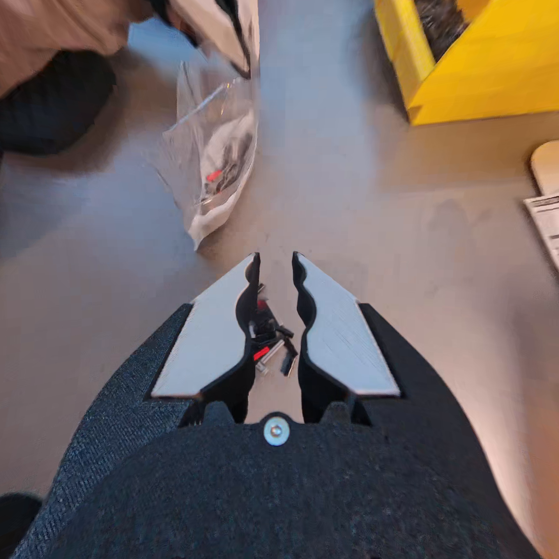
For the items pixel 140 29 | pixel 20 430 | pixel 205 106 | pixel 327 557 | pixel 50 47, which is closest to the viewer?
pixel 327 557

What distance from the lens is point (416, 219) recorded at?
0.707 feet

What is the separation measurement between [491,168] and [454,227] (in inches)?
3.03

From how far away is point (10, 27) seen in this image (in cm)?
19.7

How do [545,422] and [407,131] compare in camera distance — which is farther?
[407,131]

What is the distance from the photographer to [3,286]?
208 millimetres

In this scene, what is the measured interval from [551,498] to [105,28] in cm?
52.8

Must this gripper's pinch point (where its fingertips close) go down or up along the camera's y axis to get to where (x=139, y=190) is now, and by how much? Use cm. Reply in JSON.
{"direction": "up", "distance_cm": 7.2}

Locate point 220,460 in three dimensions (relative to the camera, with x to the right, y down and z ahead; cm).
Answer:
(-1.2, 3.6, 4.7)

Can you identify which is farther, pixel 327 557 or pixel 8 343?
pixel 8 343

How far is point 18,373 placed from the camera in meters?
0.190

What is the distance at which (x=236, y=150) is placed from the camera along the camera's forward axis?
179 millimetres

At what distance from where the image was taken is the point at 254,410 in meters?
0.179

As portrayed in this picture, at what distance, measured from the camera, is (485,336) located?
0.189 metres

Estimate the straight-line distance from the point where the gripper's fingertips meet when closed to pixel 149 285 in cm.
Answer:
12.7

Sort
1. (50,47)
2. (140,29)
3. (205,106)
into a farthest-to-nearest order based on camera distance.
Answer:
1. (140,29)
2. (50,47)
3. (205,106)

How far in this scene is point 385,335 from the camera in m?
0.081

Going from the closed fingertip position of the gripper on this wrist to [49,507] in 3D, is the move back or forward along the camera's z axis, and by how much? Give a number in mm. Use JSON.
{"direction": "back", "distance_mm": 109}

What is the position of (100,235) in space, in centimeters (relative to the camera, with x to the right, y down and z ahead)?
(-16.7, -4.1, 21.8)

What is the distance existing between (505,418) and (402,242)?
0.500 feet

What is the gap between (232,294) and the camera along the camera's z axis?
99 mm

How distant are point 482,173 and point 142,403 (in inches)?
12.37

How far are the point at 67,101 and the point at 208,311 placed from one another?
0.939ft

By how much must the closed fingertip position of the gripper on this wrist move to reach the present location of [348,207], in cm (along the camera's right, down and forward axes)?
(6.5, -5.4, 6.8)

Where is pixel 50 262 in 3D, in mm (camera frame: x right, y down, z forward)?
(-208, -16, 213)

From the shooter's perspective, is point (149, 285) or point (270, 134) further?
point (270, 134)
